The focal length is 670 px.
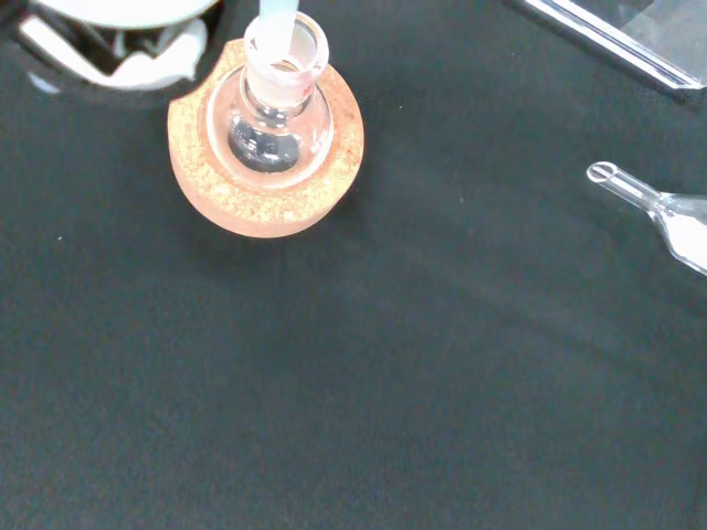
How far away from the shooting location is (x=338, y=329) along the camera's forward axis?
0.295m

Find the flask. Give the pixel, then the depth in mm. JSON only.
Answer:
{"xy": [271, 123], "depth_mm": 254}

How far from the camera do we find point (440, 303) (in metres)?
0.310

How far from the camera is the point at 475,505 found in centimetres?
29.7

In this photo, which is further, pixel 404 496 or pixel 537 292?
pixel 537 292

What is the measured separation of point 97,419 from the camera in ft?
0.867

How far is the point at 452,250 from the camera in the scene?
0.316m

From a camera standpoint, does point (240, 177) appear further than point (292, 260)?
No

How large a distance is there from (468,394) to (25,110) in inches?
8.79

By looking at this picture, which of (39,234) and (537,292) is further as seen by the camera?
(537,292)

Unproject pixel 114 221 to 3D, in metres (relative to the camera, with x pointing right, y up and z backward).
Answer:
(-0.099, 0.018, -0.279)

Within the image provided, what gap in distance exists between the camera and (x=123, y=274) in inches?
10.87

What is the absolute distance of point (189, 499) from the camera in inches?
10.54

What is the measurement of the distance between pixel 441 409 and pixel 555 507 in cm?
6.9

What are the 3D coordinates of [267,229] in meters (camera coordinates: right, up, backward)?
(-0.037, 0.015, -0.278)

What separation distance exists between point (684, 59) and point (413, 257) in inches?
7.72

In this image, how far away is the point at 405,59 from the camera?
327mm

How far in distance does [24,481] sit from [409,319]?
166 mm
